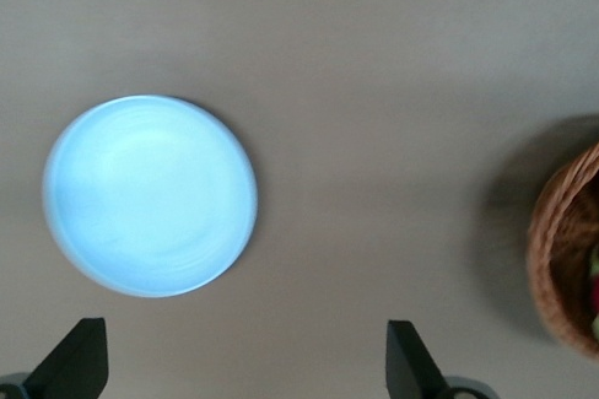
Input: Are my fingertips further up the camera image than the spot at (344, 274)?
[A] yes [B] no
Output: [B]
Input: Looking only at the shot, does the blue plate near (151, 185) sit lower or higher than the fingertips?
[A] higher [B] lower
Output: [A]
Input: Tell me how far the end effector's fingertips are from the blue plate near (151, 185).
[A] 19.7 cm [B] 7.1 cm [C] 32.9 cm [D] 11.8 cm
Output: [C]
